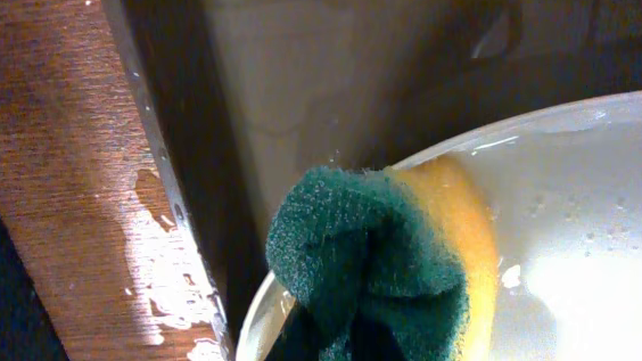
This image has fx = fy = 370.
Input: So how far away from us is the spot at (363, 146) in this picture?
A. 0.449 metres B. 0.097 metres C. 0.045 metres D. 0.209 metres
Output: B
Input: Depth to the spot at (638, 254), please.
A. 0.131 metres B. 0.044 metres C. 0.092 metres D. 0.064 metres
Output: C
Input: Where along the depth axis is the spot at (256, 89), counting from the camera?
A. 0.341 metres B. 0.096 metres C. 0.181 metres
Output: B
Input: How far from the camera would you say the spot at (134, 125) is?
A. 0.179 metres B. 0.108 metres
Output: B
Input: From the camera, how far is the spot at (181, 89)?
A. 0.100 metres B. 0.029 metres C. 0.054 metres
Output: A
Input: 0.2 metres — is the spot at (248, 171) closer than that to the camera?
A. Yes B. No
Output: A
Input: Please tell me the depth of the spot at (24, 202) as seen from the camera.
A. 0.411 metres B. 0.228 metres C. 0.127 metres
Output: C
